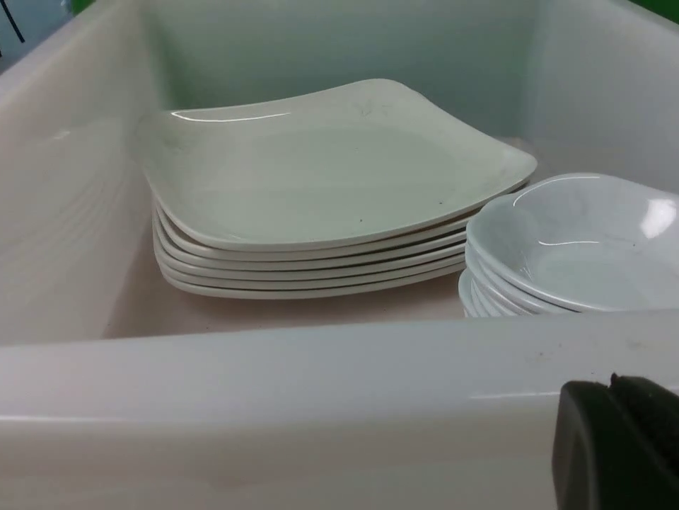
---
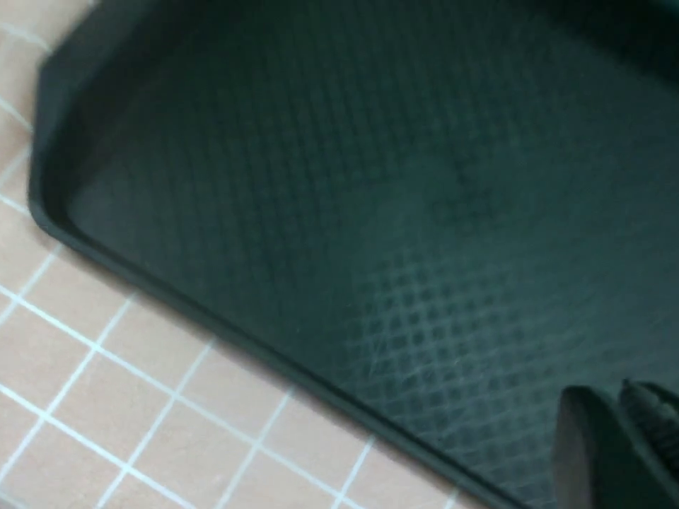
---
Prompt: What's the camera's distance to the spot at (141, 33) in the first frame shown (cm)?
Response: 53cm

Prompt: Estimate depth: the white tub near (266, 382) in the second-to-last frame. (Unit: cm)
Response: 14cm

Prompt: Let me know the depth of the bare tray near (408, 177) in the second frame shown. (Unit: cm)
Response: 37cm

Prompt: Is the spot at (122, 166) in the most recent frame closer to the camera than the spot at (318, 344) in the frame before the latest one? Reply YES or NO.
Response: NO

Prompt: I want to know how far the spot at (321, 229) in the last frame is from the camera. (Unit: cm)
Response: 36cm

